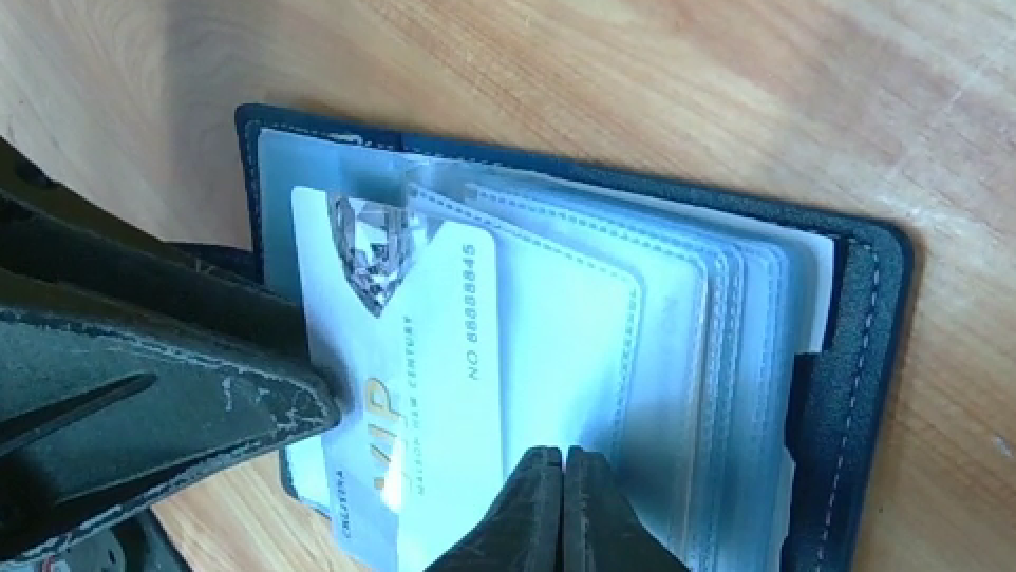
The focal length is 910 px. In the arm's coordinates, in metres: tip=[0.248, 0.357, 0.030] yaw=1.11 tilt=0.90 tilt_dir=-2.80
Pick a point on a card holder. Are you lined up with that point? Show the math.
Card holder: pixel (303, 148)
Where the gripper would land if it went straight down: (608, 438)
Gap right in the image ≈ -0.078 m
Gap up in the image ≈ 0.049 m
Image right, in the arm's axes = (cos(yaw), sin(yaw)) = (cos(1.11), sin(1.11)) = (0.445, 0.896)
Image up, in the arm's axes = (-sin(yaw), cos(yaw)) = (-0.896, 0.445)
Move = gap right × image right + gap up × image up = -0.078 × (0.445, 0.896) + 0.049 × (-0.896, 0.445) = (-0.079, -0.048) m
Target = tip + move = (0.248, 0.357) + (-0.079, -0.048) = (0.169, 0.309) m
Length of the move = √((-0.079)² + (-0.048)²) = 0.092 m
Lined up (within 0.02 m)? 0.092 ≥ 0.02, so no
